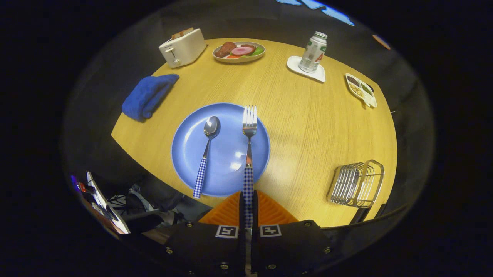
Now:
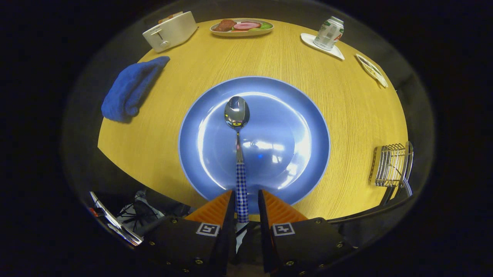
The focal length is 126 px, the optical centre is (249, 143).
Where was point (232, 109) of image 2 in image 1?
[208, 124]
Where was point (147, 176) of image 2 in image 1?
[148, 161]
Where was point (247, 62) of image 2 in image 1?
[231, 89]
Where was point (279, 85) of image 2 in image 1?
[243, 110]
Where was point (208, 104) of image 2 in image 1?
[196, 118]
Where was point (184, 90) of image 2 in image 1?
[184, 107]
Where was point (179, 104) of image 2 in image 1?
[179, 116]
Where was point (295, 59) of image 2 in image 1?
[271, 86]
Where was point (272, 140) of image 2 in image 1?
[229, 148]
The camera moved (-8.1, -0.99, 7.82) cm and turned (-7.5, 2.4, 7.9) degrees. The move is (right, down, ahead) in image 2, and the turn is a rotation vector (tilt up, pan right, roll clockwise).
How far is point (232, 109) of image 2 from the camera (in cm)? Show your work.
Same point in image 1: (208, 124)
Lens distortion: too large to triangulate
Depth by eye ~ 16.0 cm
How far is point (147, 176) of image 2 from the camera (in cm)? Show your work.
Same point in image 1: (148, 161)
Lens distortion: too large to triangulate
Depth by eye ~ 16.7 cm
